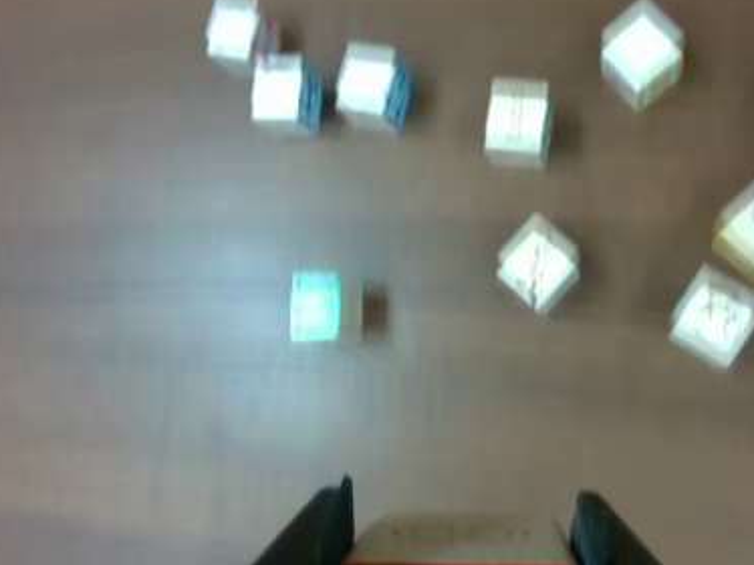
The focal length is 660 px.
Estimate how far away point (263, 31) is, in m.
0.41
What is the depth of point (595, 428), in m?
0.34
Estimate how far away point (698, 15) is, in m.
0.36
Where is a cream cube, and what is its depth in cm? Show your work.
Pixel: (642, 45)
Edge pixels: (611, 23), (673, 84)
Size in the image = sqrt((673 - 611)**2 + (84 - 23)**2) = 87 px
Physical size ~ 4.6 cm
Depth = focal length * physical size / size in the image = 660 * 4.6 / 87 = 34.9 cm
